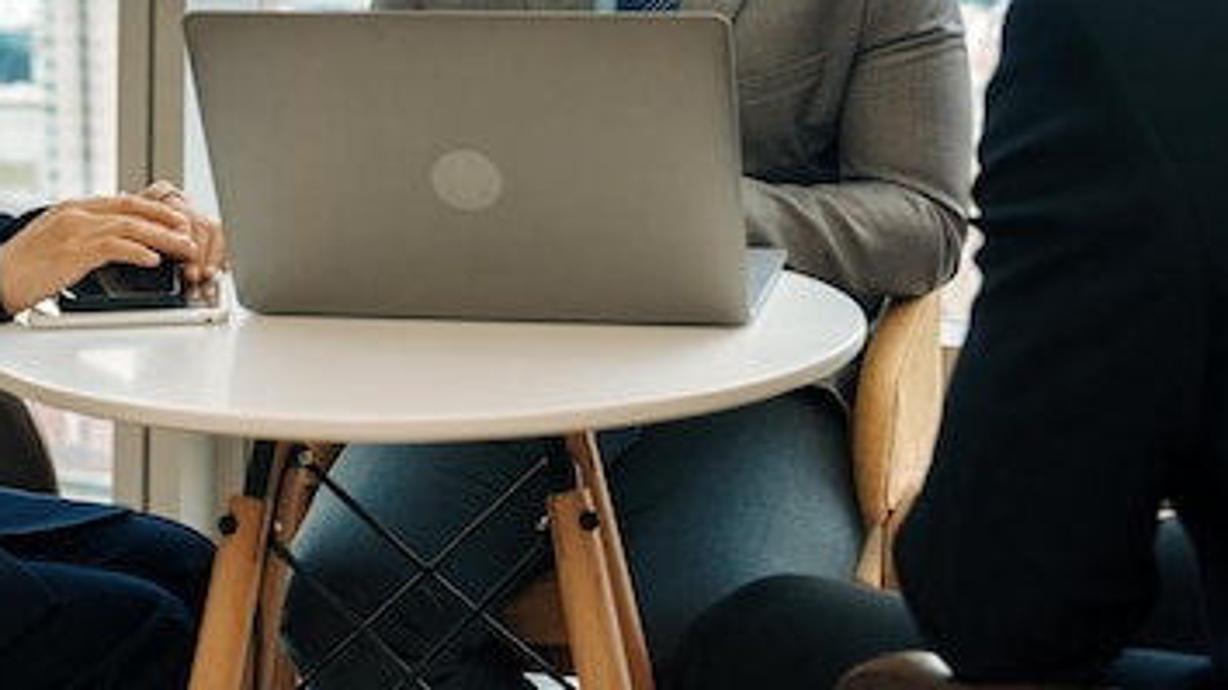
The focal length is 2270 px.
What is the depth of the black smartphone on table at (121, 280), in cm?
211.5
